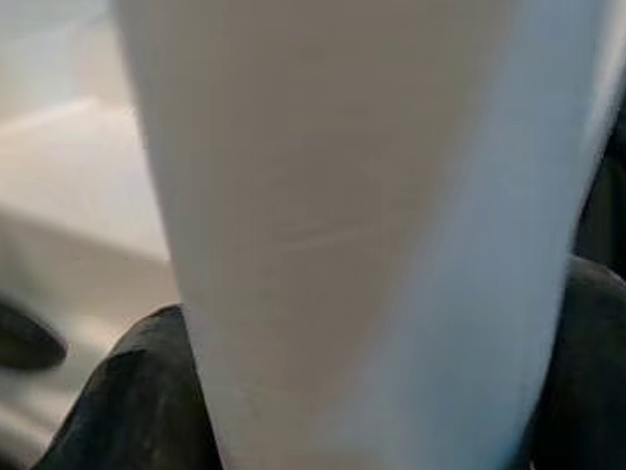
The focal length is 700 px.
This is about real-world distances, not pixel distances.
how far between point (226, 422) and point (337, 437) 0.4 in
how far between point (129, 396) and point (392, 437) 1.0 in
how far between point (87, 103) and point (592, 290) 12.4 in
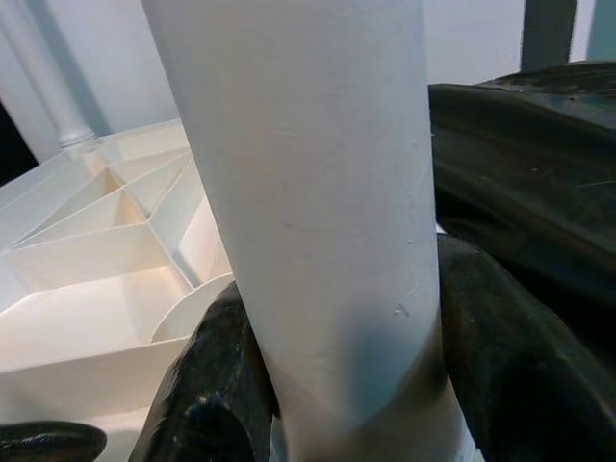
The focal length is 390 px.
how far between point (360, 423) and the leg @ (318, 192) 1.6 in
how far between point (26, 428) and point (275, 359) 5.1 in
how far between point (340, 432) and point (39, 190) 19.0 in
